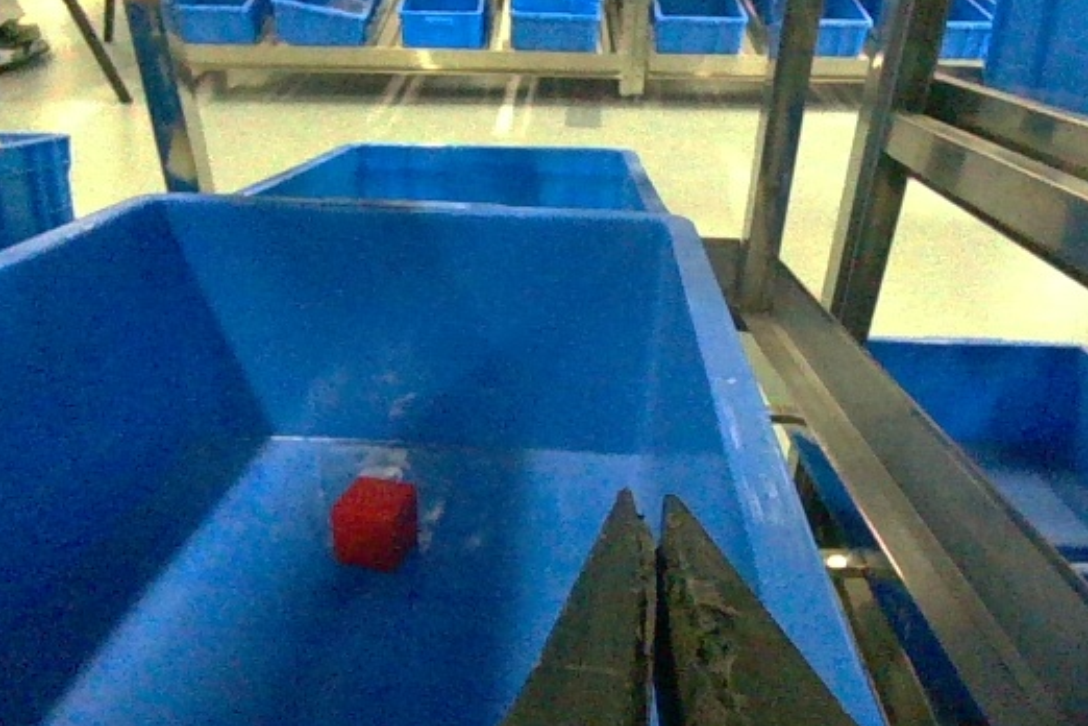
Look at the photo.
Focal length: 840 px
What would you say the width of the red block located at (x=376, y=510) is?
A. 175 millimetres
B. 89 millimetres
C. 45 millimetres
D. 345 millimetres
Answer: C.
Compute the depth of the red block located at (x=376, y=510) in camera coordinates.
A. 237 millimetres
B. 449 millimetres
C. 1613 millimetres
D. 851 millimetres
Answer: B.
Depth of the large blue crate located at (x=111, y=593) from the viewer?
A. 295 millimetres
B. 431 millimetres
C. 201 millimetres
D. 631 millimetres
Answer: B.
